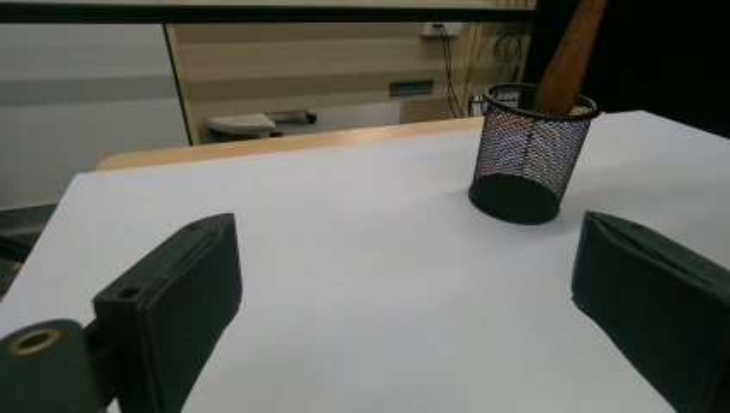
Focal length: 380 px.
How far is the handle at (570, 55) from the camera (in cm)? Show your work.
Physical size ≈ 2.4 cm
Edge pixels: (557, 51), (588, 61)
Size in pixels = sqrt((588 - 557)^2 + (61 - 51)^2) = 33 px
Depth = focal length * physical size / size in pixels = 380 * 2.4 / 33 = 27.6 cm
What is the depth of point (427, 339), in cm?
21.7
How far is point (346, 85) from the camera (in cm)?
149.7
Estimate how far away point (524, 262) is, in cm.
27.9
